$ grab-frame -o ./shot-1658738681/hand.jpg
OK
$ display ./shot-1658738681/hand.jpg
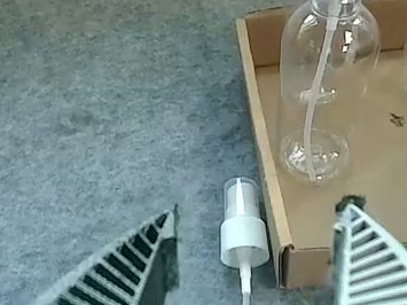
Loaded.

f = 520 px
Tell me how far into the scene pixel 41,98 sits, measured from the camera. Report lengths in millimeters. Estimated at 335 millimetres.
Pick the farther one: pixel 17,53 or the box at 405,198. Probably pixel 17,53.
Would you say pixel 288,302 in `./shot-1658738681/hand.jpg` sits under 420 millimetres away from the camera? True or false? True.
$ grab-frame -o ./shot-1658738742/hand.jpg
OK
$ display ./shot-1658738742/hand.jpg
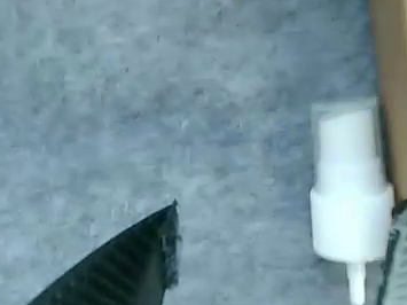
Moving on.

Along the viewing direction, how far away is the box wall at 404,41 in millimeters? Estimated at 108 millimetres.
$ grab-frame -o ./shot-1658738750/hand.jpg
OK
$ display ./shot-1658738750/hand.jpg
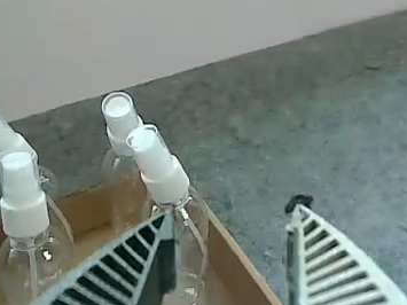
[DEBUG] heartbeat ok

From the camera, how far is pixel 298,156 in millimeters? Around 469 millimetres.
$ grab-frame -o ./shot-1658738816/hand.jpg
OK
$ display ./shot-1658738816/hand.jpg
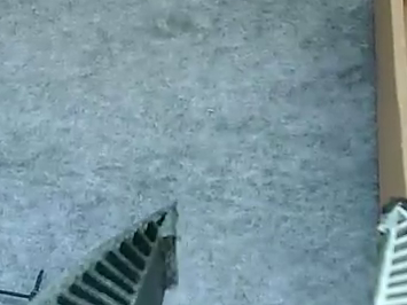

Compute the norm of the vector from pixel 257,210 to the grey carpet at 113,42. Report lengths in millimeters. My estimate is 122 millimetres.
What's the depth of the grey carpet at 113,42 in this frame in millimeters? About 279 millimetres.
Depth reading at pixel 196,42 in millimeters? That's 275 millimetres.
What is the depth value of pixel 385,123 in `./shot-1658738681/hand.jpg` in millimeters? Around 294 millimetres.
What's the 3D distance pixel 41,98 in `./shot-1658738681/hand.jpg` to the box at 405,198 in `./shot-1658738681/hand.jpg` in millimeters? About 226 millimetres, straight-line.
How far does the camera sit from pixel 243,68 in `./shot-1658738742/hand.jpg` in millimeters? Roughly 147 millimetres from the viewpoint.
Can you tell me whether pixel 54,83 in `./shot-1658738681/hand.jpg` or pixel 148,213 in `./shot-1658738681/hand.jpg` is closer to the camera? Pixel 148,213 in `./shot-1658738681/hand.jpg` is nearer.
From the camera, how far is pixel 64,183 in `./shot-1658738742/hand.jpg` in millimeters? Pixel 64,183 in `./shot-1658738742/hand.jpg` sits about 161 millimetres away.
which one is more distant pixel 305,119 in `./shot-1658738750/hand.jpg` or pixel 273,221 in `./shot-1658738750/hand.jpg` My answer is pixel 305,119 in `./shot-1658738750/hand.jpg`.
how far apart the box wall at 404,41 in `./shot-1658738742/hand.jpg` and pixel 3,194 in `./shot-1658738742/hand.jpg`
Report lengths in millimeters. ~125 millimetres
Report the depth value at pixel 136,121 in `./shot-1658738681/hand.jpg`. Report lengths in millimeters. 314 millimetres from the camera.
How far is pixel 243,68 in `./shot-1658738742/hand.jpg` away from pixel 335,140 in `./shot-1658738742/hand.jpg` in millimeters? Estimated: 34 millimetres.
